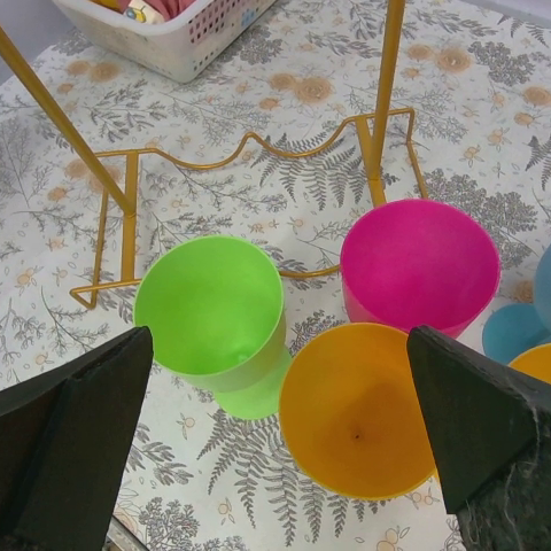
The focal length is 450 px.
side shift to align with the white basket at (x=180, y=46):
4 inches to the left
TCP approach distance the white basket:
17 inches
